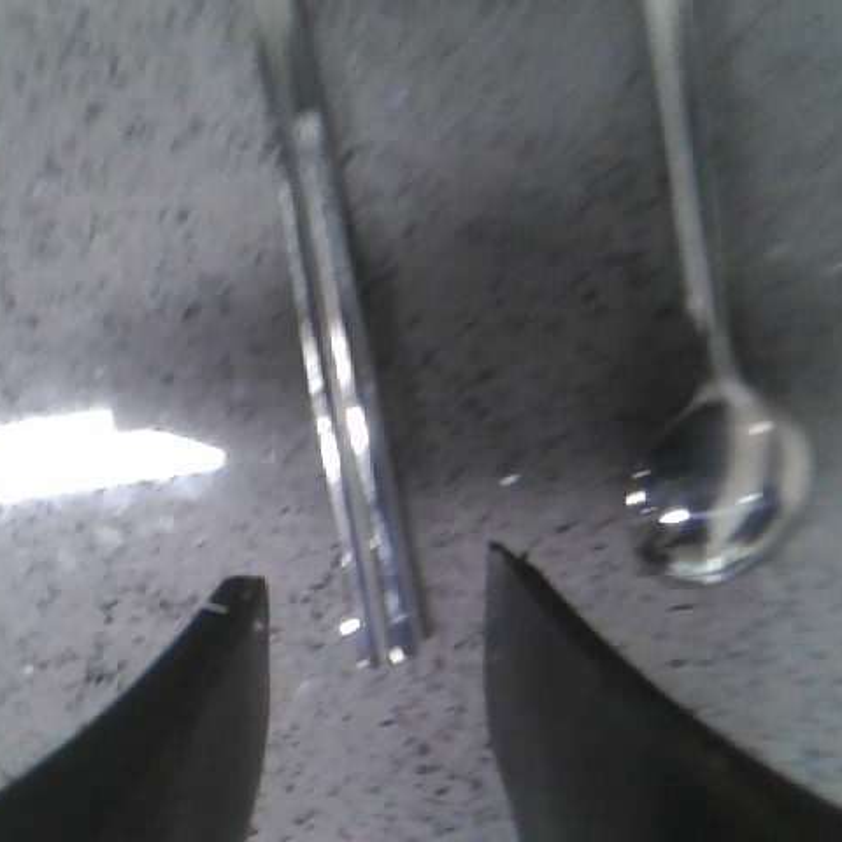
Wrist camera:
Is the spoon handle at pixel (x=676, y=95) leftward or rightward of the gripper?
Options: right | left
right
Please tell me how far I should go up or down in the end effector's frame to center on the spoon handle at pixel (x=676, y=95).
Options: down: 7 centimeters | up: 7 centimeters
up: 7 centimeters
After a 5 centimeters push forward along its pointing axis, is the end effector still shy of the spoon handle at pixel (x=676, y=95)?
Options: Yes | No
Yes
